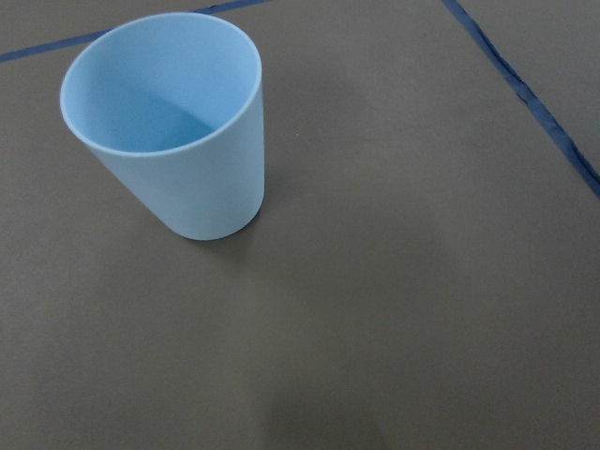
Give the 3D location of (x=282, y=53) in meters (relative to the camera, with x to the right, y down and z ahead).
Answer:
(-0.012, -0.117, 0.295)

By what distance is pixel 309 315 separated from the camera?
0.673ft

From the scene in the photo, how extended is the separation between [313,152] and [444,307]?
11.2cm

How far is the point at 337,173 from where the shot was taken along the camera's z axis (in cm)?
24.3

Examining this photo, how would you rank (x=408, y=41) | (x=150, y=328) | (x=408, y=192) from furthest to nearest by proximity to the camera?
(x=408, y=41)
(x=408, y=192)
(x=150, y=328)

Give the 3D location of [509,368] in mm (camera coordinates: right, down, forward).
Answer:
(90, 61, 188)

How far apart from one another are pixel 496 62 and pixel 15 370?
320 mm

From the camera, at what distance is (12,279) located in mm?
225

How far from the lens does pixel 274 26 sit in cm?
30.9

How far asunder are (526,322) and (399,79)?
163 mm

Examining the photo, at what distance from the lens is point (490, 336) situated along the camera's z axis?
0.640ft

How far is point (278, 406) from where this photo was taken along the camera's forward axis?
18.7 cm

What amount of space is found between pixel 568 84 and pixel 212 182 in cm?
22.8

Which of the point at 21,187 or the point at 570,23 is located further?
the point at 570,23

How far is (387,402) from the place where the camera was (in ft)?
0.606

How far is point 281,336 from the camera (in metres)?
0.201

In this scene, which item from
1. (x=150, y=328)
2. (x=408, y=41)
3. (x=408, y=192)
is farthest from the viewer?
(x=408, y=41)

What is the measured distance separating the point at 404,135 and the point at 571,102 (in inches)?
4.06

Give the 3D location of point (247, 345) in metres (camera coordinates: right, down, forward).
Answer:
(-0.024, 0.054, 0.201)

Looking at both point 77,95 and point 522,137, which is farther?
point 522,137

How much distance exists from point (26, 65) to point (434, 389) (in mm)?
333

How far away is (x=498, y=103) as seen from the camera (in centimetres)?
26.1

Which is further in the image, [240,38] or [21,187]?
[21,187]
